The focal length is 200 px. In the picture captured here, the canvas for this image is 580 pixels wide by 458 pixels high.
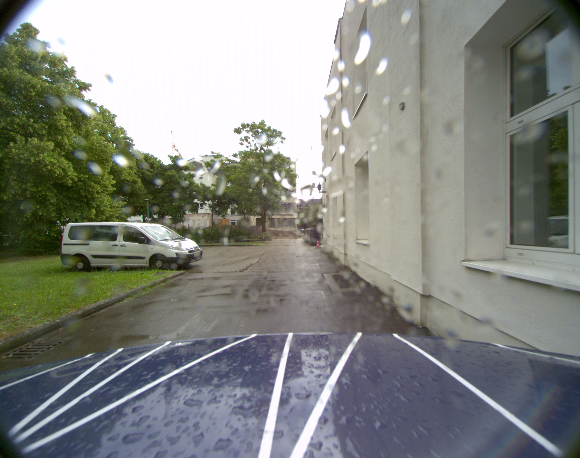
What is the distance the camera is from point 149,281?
5.93 meters

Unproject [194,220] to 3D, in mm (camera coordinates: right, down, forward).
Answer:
(-25481, -2850, 53564)

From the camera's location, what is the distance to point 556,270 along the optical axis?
174 centimetres

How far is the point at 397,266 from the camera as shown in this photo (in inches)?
132

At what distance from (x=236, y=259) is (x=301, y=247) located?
21.0ft

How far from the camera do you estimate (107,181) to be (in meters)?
13.8

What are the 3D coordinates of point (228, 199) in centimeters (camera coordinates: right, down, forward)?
(-755, -382, 2440)

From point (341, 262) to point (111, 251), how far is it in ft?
27.6

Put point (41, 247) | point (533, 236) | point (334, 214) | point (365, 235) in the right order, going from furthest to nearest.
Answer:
point (41, 247), point (334, 214), point (365, 235), point (533, 236)

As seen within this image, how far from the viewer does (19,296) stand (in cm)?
469

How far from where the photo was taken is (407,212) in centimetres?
301

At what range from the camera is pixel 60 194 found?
13.0 m

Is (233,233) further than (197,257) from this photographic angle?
Yes

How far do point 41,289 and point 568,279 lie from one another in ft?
30.5

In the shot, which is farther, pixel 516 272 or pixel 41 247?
pixel 41 247

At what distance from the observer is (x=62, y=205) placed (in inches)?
478

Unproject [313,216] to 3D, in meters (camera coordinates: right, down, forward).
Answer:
(7.28, -4.75, 66.45)

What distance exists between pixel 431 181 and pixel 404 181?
49 centimetres

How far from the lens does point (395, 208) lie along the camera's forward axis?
132 inches

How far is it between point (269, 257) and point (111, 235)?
23.6 ft

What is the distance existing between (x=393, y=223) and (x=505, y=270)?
1519 millimetres

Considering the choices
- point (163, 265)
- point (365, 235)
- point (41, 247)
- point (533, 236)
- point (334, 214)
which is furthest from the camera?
point (41, 247)

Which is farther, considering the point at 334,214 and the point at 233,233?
the point at 233,233
